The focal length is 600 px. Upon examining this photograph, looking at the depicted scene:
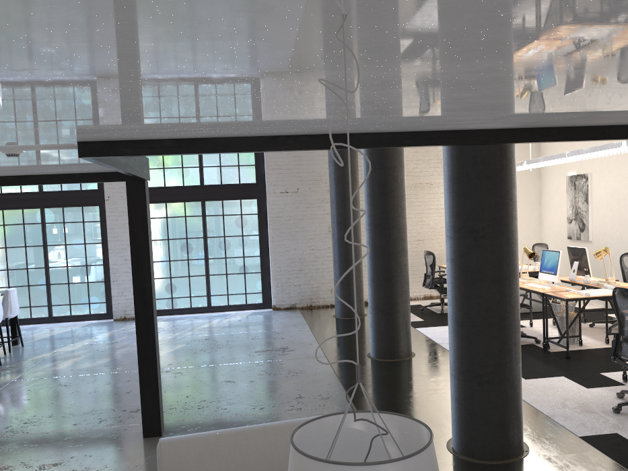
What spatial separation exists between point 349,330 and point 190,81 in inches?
304

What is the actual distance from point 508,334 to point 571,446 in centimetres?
106

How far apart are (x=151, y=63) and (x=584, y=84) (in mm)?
1575

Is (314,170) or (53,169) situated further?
(314,170)

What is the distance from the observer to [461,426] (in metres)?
4.39

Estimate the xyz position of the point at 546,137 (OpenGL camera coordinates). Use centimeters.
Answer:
(134, 56, -345)

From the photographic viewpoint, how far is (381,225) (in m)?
7.29

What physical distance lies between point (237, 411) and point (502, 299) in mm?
2815

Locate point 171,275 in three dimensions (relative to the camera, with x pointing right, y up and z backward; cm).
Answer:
(-279, -80, -1176)

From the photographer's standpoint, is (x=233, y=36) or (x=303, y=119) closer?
(x=233, y=36)

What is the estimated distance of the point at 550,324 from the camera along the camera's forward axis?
900 cm

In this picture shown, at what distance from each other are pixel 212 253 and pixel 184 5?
10.8 meters

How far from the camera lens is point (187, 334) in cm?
965

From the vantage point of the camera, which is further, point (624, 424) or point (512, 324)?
point (624, 424)

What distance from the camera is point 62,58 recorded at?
1.59 m

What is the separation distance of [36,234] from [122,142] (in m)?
9.31

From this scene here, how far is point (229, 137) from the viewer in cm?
325

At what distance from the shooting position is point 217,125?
2.84 meters

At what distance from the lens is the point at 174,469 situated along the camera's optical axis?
2.78 meters

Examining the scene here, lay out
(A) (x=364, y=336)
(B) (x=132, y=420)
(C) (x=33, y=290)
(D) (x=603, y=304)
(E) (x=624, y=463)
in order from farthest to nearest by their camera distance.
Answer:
(C) (x=33, y=290), (D) (x=603, y=304), (A) (x=364, y=336), (B) (x=132, y=420), (E) (x=624, y=463)

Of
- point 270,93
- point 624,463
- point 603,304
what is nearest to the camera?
point 270,93

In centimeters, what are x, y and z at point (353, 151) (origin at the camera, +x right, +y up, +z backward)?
(69, 145, -1037)

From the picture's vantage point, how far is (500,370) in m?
4.24
